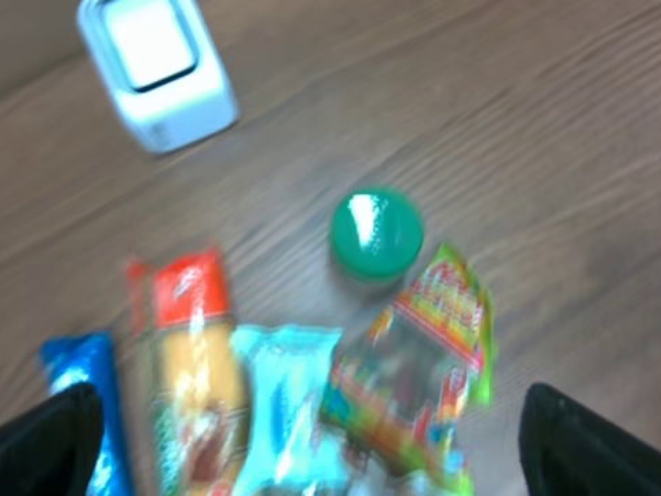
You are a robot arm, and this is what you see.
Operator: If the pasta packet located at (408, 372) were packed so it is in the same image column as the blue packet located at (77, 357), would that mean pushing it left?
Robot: yes
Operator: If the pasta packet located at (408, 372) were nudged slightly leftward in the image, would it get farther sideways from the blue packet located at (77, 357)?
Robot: no
